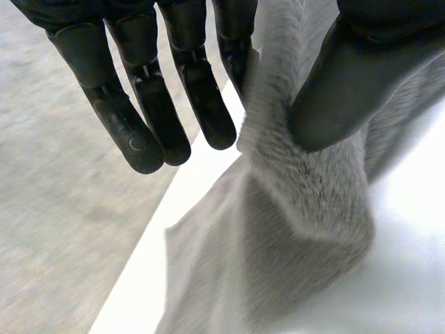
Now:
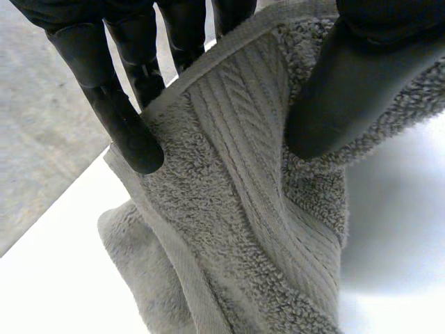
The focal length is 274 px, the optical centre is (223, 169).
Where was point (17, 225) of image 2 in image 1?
[85, 318]
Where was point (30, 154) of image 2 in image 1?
[84, 236]
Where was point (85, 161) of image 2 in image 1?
[140, 228]
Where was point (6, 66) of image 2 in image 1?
[46, 155]
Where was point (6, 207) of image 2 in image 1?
[70, 301]
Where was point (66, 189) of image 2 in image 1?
[127, 265]
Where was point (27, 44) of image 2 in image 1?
[61, 128]
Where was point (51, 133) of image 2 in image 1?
[100, 208]
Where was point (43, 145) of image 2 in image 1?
[94, 223]
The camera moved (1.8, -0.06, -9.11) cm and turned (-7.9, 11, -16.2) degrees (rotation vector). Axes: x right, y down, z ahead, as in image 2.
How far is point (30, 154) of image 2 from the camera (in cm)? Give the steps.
In image 1: (84, 236)
Lens distortion: small
Without the rotation = (84, 236) rotated by (7.9, -11, 16.2) degrees = (3, 150)
Disparity in x = 3 - 30 = -27 px
Pixels from centre = 3 - 223 = -220 px
Depth = (focal length × move right - pixels from centre × move ahead) / disparity = (274 × 1.8 - (-220) × (-9.11)) / (-27) = (493.2 - 2004.2) / (-27) = -1511 / (-27) = 56.0 cm
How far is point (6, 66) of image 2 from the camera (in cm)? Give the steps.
In image 1: (46, 155)
Lens distortion: small
Without the rotation = (46, 155) rotated by (7.9, -11, 16.2) degrees = (-28, 44)
Disparity in x = -28 - 6 = -34 px
Pixels from centre = -28 - 223 = -251 px
Depth = (focal length × move right - pixels from centre × move ahead) / disparity = (274 × 1.8 - (-251) × (-9.11)) / (-34) = (493.2 - 2286.61) / (-34) = -1793.41 / (-34) = 52.7 cm
